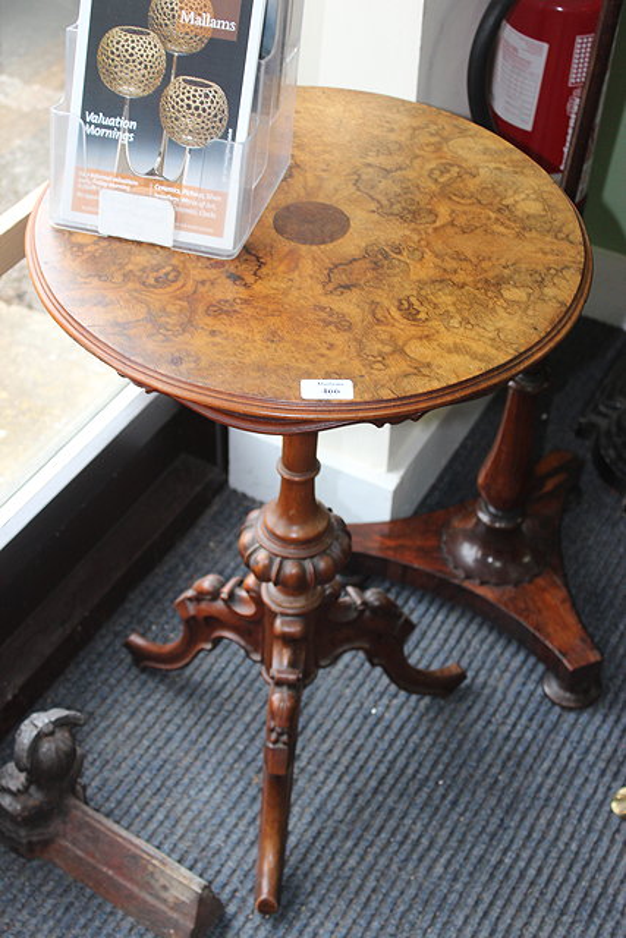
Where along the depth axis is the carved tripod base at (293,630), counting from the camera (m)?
Approx. 2.06 m.
